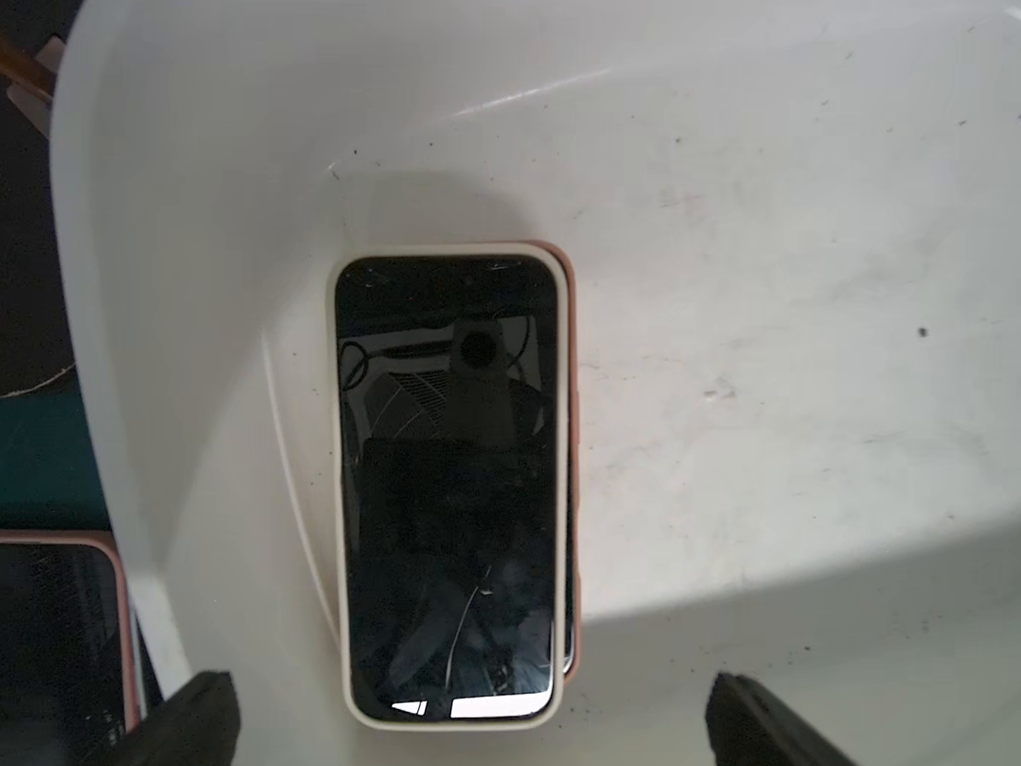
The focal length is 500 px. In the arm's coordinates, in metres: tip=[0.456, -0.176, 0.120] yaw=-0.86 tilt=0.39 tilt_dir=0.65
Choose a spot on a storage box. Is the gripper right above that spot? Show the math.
Storage box: pixel (771, 340)
Where the gripper would land: (468, 571)
Offset right in the image ≈ 0.117 m
Offset up in the image ≈ 0.072 m
Image right, in the arm's axes = (cos(yaw), sin(yaw)) = (cos(-0.86), sin(-0.86)) = (0.652, -0.758)
Image up, in the arm's axes = (-sin(yaw), cos(yaw)) = (0.758, 0.652)
Move = offset right × image right + offset up × image up = 0.117 × (0.652, -0.758) + 0.072 × (0.758, 0.652) = (0.131, -0.042) m
New position = tip + move = (0.456, -0.176) + (0.131, -0.042) = (0.587, -0.218) m
Length of the move = √(0.131² + (-0.042)²) = 0.138 m
Lined up (within 0.02 m)? 0.138 ≥ 0.02, so no
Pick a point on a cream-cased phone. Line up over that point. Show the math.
Cream-cased phone: pixel (446, 487)
Where the gripper would land: (468, 571)
Offset right in the image ≈ -0.007 m
Offset up in the image ≈ 0.027 m
Image right, in the arm's axes = (cos(yaw), sin(yaw)) = (cos(-0.86), sin(-0.86)) = (0.652, -0.758)
Image up, in the arm's axes = (-sin(yaw), cos(yaw)) = (0.758, 0.652)
Move = offset right × image right + offset up × image up = -0.007 × (0.652, -0.758) + 0.027 × (0.758, 0.652) = (0.016, 0.023) m
New position = tip + move = (0.456, -0.176) + (0.016, 0.023) = (0.472, -0.153) m
Length of the move = √(0.016² + 0.023²) = 0.028 m
Lined up already (within 0.02 m)? 0.028 ≥ 0.02, so no
